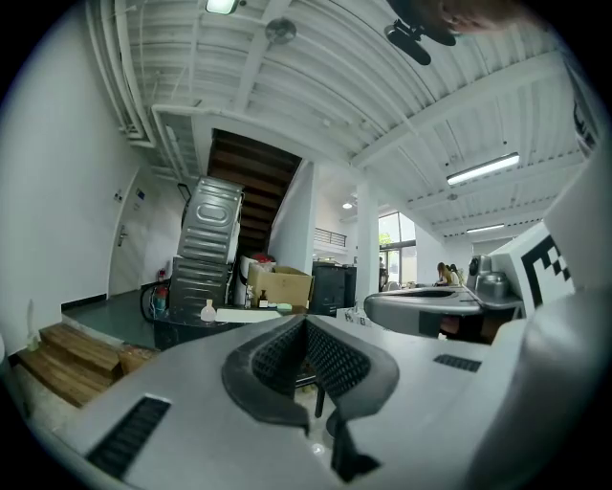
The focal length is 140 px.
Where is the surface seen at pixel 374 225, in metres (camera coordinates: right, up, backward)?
(0.969, 0.283, -1.936)

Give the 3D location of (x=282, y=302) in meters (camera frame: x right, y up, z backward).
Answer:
(-0.205, -0.504, -1.205)

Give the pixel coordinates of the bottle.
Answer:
(207, 310)

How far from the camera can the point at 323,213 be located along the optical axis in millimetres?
4866

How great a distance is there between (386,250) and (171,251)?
793.4 centimetres

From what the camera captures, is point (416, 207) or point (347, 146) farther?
point (416, 207)

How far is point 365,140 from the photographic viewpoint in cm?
161.7

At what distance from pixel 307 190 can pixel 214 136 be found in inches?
56.85

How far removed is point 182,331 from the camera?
0.455 m

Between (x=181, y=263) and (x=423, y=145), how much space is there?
3162mm

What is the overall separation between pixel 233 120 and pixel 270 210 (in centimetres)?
157.1

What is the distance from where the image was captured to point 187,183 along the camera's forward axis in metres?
2.327

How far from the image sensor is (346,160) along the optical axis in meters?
1.866

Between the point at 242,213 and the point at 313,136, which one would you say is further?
the point at 242,213

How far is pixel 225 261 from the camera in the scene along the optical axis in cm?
125.1

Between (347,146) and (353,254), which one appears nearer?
(347,146)

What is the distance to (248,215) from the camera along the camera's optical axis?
8.242 feet

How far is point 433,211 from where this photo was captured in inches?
117.28
